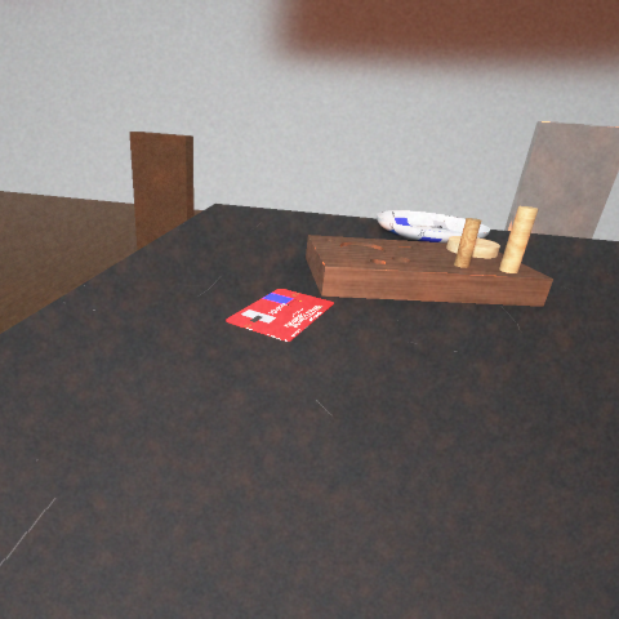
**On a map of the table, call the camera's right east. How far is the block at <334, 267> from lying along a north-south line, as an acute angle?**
80°.

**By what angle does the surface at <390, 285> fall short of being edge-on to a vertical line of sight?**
0°.

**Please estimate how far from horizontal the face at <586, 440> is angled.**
0°.

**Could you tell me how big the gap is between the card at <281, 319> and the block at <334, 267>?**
8mm.

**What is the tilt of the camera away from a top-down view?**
67°.

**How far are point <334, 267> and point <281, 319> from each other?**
76mm.

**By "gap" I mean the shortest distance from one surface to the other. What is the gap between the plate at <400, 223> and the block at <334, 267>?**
81mm.

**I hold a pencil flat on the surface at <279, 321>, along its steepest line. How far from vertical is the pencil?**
90°.

